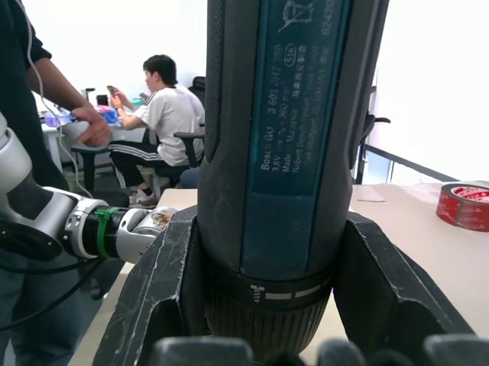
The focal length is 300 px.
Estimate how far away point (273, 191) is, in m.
0.06
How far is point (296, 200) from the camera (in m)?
0.06
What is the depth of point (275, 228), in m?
0.07
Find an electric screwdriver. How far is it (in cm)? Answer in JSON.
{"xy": [291, 62], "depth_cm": 5.6}
